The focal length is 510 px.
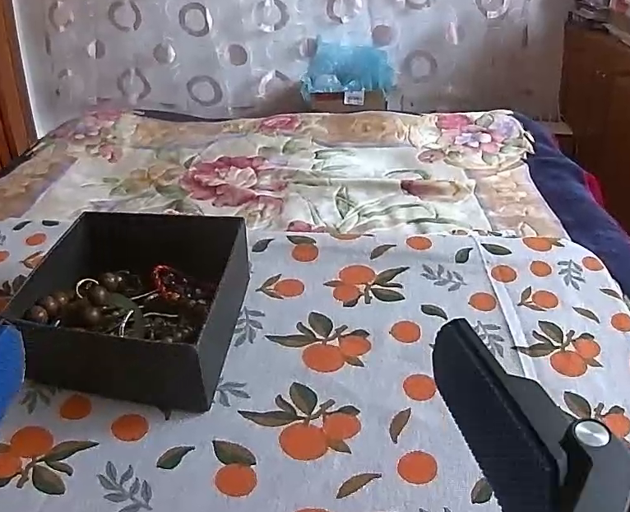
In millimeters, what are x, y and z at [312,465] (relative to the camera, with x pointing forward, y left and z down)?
(253, -2, 111)

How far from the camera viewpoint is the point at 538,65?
194.5cm

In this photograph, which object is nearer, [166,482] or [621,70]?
[166,482]

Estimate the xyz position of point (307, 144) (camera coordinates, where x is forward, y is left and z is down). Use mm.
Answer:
(1335, 18, -296)

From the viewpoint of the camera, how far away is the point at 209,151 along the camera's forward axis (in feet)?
4.30

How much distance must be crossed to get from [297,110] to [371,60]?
1.248ft

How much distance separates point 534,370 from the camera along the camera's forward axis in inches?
11.76

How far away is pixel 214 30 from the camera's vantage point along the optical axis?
1.94m

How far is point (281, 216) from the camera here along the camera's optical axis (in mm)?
1017

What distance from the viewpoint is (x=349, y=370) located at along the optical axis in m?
0.31

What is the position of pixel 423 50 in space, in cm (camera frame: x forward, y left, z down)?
(196.1, -47.5, -83.2)

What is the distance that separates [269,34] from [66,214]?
132.3 cm

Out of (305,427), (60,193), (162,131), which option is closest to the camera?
(305,427)

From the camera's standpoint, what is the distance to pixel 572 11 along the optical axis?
5.970ft

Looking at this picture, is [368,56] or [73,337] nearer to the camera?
[73,337]

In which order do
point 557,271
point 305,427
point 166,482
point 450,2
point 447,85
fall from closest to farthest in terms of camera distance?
point 166,482, point 305,427, point 557,271, point 450,2, point 447,85

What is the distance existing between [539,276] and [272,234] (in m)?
0.23

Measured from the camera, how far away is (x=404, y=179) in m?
1.16

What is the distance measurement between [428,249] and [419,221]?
603 millimetres

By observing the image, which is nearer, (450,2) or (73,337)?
(73,337)

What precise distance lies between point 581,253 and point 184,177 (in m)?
0.98

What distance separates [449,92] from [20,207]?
1732 millimetres

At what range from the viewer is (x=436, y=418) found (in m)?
0.28
